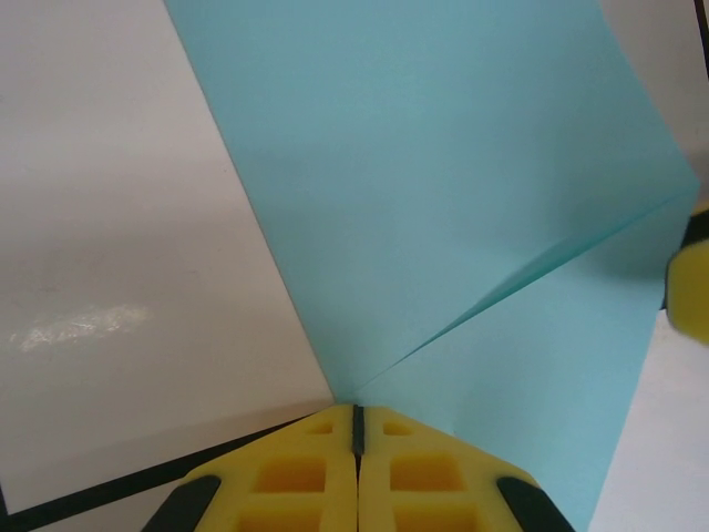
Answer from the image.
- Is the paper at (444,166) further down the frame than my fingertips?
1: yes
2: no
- 2
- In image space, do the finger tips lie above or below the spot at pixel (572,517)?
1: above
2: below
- 1
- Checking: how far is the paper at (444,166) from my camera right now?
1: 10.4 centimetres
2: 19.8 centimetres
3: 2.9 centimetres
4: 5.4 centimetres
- 1
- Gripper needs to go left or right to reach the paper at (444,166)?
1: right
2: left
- 1
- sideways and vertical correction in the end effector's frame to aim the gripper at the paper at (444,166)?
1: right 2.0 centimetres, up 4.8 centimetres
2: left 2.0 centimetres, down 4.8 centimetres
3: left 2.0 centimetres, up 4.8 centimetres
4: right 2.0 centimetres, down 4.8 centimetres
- 1
